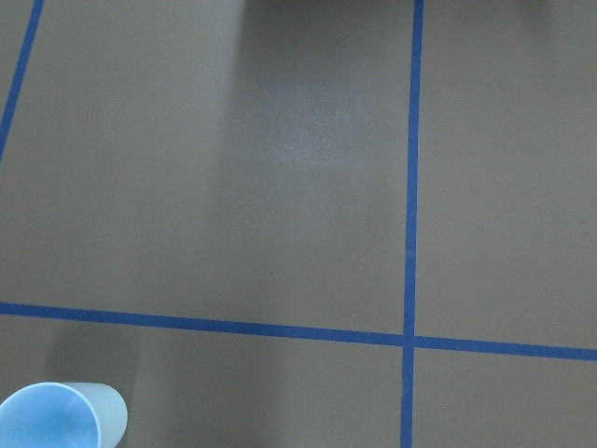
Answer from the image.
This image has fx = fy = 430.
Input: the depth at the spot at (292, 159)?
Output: I'd estimate 41.7 cm.
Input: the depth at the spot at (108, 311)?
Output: I'd estimate 38.0 cm.
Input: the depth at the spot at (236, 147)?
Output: I'd estimate 41.8 cm.
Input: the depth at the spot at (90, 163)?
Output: I'd estimate 40.9 cm.
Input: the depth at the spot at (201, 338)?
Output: I'd estimate 37.8 cm.
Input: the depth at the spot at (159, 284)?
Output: I'd estimate 38.7 cm.
